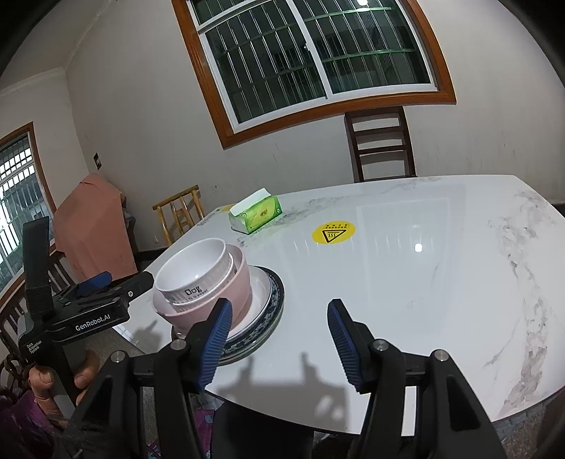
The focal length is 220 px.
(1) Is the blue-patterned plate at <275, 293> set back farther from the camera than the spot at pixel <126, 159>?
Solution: No.
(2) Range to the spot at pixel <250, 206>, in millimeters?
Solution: 617 millimeters.
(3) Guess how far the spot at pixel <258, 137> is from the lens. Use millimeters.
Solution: 1271 millimeters.
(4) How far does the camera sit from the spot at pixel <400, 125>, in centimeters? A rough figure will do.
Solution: 94 centimeters.
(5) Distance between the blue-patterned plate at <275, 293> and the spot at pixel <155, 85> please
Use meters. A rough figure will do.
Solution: 1.94 meters.
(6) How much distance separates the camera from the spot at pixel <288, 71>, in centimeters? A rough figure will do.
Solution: 112 centimeters.
